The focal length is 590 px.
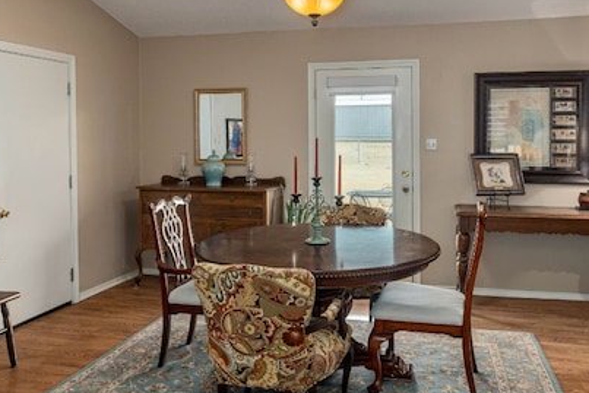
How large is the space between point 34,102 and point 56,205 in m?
0.81

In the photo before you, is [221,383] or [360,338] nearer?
[221,383]

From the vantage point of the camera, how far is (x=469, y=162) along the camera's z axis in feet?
16.0

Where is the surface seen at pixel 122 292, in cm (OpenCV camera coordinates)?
(-147, 82, 512)

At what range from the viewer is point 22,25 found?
4150 millimetres

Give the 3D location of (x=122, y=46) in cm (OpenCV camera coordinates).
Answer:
(-158, -138, 534)

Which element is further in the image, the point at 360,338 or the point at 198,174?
the point at 198,174

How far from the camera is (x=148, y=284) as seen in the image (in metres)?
5.40

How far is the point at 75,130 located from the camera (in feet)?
15.5

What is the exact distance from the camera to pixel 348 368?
296 centimetres

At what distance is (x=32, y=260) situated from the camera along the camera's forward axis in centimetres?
439

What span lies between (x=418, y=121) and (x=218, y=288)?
10.4 feet

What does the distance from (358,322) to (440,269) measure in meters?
1.21

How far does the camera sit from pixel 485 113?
15.7 ft

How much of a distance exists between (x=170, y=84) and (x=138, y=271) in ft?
5.96

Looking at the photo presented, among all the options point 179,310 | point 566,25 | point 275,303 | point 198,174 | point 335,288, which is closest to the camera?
point 275,303

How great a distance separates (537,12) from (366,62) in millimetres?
1434

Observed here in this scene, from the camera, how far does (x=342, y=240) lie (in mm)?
3324

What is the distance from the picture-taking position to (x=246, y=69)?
5356mm

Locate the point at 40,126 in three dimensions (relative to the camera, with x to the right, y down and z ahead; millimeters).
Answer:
(-1879, -523, 4370)

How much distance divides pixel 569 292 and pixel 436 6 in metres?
2.56

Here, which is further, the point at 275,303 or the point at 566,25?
the point at 566,25

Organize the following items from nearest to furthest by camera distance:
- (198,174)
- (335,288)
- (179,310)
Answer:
(335,288) → (179,310) → (198,174)
